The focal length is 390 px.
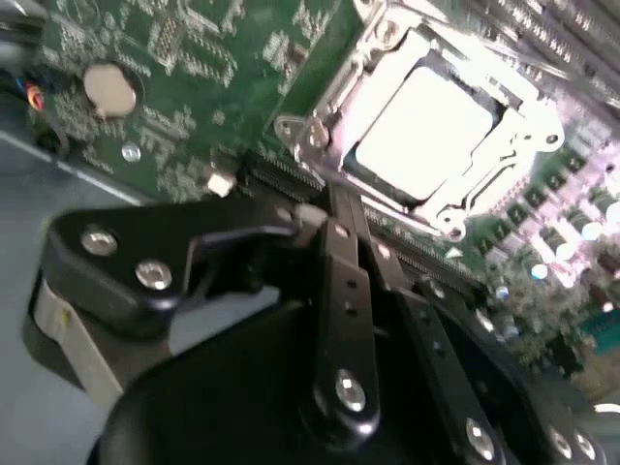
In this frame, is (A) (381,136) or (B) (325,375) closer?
(B) (325,375)

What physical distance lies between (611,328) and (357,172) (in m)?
0.166

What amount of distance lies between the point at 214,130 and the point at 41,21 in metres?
0.080

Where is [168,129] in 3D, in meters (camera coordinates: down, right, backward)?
(-0.043, -0.059, -0.162)

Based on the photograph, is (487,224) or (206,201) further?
(487,224)

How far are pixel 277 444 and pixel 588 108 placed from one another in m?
0.166

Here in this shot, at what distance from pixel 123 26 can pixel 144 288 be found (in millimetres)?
119

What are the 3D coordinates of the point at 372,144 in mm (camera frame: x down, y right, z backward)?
(-34, 26, -154)

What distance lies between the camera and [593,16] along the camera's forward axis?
0.427 feet

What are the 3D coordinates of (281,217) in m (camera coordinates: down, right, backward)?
(-0.004, -0.008, -0.112)

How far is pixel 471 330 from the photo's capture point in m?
0.104

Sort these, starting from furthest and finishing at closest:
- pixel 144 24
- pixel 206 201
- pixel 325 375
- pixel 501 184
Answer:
1. pixel 501 184
2. pixel 144 24
3. pixel 206 201
4. pixel 325 375

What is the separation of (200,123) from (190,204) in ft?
0.248

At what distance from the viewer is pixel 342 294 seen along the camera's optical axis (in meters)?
0.086

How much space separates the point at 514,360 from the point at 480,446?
1.78 inches

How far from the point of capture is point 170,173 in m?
0.174

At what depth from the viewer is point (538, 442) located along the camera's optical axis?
0.246 feet

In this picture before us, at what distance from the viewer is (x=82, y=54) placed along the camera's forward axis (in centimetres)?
14.7

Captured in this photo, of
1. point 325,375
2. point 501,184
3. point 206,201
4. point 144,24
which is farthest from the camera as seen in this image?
point 501,184

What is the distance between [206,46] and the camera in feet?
0.471

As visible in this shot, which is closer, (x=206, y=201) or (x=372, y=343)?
(x=372, y=343)

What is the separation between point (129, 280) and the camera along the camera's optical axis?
2.72 inches

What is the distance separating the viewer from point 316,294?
87mm
